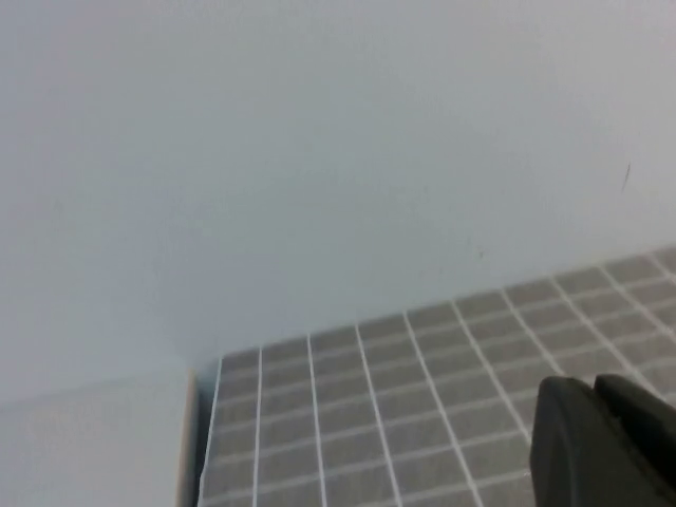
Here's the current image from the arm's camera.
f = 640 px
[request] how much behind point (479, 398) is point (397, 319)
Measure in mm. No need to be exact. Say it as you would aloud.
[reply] One hundred thirty-three millimetres.
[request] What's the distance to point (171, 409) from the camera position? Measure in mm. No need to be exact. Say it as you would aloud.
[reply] Five hundred seventy-eight millimetres.
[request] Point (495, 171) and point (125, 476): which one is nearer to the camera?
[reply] Point (125, 476).
